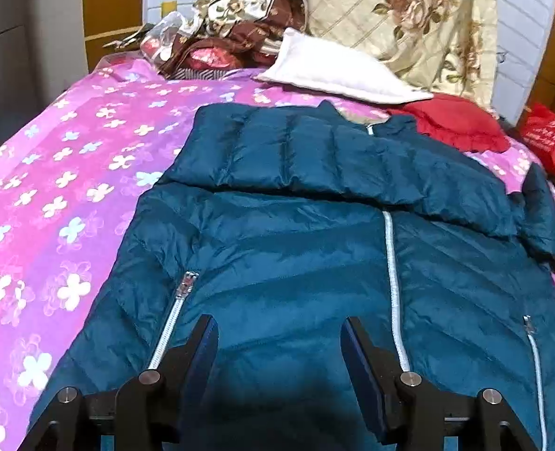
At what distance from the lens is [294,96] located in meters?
0.621

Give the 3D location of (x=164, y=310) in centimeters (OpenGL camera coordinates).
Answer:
(-8.4, -6.1, -19.5)

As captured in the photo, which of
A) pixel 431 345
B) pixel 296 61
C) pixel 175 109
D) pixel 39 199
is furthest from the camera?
pixel 296 61

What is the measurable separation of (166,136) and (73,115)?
0.929ft

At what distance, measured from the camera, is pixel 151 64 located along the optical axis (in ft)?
2.536

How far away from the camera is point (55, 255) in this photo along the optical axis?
0.246 metres

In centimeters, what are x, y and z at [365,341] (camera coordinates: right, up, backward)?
(3.1, -4.1, -9.4)

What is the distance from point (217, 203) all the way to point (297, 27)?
868 millimetres

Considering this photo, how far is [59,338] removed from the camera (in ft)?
0.606

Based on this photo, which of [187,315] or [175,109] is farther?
[175,109]

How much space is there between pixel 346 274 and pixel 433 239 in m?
0.118

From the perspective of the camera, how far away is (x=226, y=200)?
0.934 feet

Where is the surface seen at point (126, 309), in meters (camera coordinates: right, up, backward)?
(-0.108, -0.057, -0.179)

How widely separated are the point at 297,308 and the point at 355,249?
8.5 centimetres

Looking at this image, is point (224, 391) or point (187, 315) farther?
point (187, 315)

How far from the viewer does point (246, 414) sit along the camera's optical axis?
0.145 m

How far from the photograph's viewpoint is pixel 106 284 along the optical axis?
7.66 inches

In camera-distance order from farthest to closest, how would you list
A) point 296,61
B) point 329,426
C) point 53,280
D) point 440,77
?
point 440,77
point 296,61
point 53,280
point 329,426

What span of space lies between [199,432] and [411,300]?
0.620 feet

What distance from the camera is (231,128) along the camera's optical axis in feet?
1.145

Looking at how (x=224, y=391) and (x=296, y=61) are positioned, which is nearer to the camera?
(x=224, y=391)

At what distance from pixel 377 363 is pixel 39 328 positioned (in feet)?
0.909

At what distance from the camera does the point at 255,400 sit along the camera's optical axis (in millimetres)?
151
